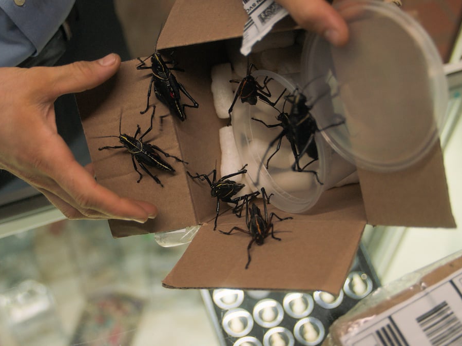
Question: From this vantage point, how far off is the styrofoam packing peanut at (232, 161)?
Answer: Estimated at 35.7 centimetres.

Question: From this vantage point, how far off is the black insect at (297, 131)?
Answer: Estimated at 28.6 centimetres.

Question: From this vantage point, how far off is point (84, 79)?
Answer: Estimated at 29.2 centimetres.

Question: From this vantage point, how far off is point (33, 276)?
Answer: Estimated at 40.7 centimetres.

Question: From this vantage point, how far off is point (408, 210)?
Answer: Estimated at 26.0 centimetres.

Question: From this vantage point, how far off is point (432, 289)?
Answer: Estimated at 25.8 centimetres.

